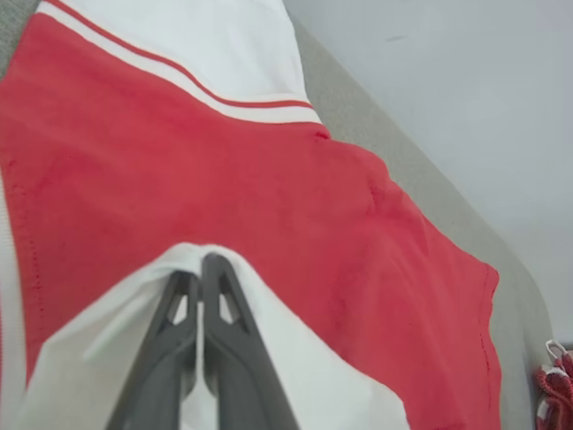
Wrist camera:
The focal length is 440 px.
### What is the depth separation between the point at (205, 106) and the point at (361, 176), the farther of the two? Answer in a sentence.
From the viewpoint, the point at (361, 176) is farther than the point at (205, 106) by approximately 6.2 centimetres.

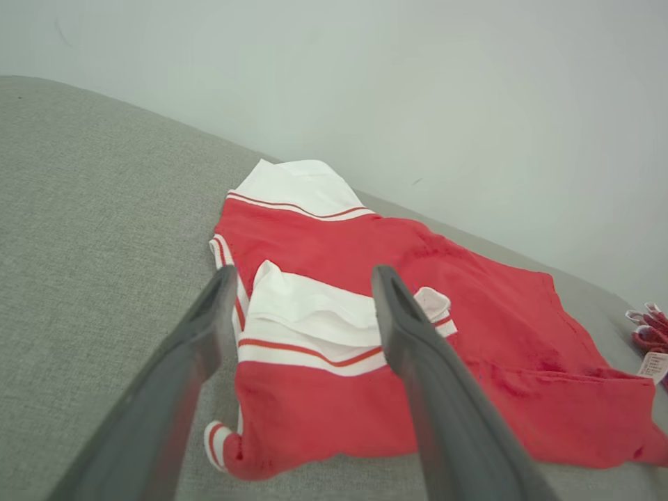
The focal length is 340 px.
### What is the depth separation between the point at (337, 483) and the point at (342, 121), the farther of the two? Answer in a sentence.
From the viewpoint, the point at (342, 121) is farther than the point at (337, 483) by approximately 35.0 centimetres.

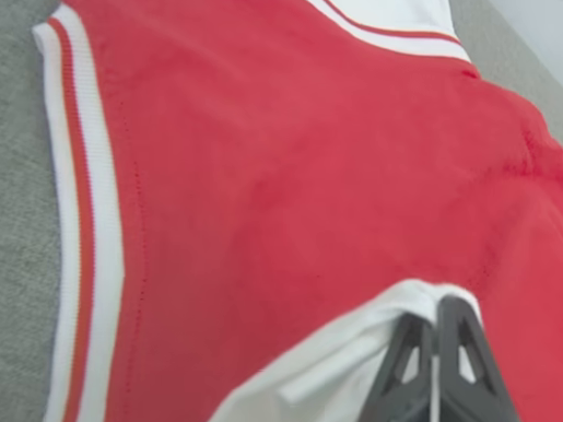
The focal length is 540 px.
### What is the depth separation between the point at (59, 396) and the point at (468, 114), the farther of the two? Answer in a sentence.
From the viewpoint, the point at (468, 114) is farther than the point at (59, 396) by approximately 10.0 centimetres.

